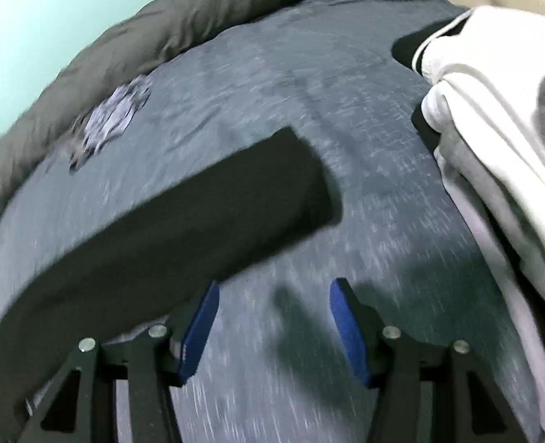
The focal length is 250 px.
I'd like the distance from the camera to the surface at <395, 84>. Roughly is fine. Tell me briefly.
Roughly 23 cm from the viewpoint.
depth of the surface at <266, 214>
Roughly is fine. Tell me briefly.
17 cm.
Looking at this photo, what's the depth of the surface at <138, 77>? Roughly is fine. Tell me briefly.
It's 50 cm away.
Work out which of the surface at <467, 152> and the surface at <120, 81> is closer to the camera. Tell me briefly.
The surface at <467, 152> is nearer the lens.
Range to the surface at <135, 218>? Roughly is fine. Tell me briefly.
It's about 22 cm away.
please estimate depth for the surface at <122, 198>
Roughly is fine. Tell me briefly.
Looks like 29 cm.
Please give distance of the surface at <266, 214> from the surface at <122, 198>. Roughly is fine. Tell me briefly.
roughly 23 cm
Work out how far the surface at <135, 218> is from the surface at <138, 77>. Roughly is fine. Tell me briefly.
About 51 cm, straight-line.
